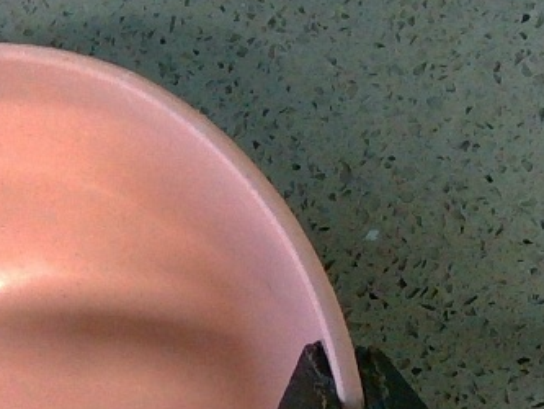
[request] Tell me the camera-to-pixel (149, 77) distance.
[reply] ~16.7 cm
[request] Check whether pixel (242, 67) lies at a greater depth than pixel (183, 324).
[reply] yep
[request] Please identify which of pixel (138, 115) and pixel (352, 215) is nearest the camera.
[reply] pixel (138, 115)
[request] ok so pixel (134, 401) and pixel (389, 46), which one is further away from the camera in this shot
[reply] pixel (389, 46)
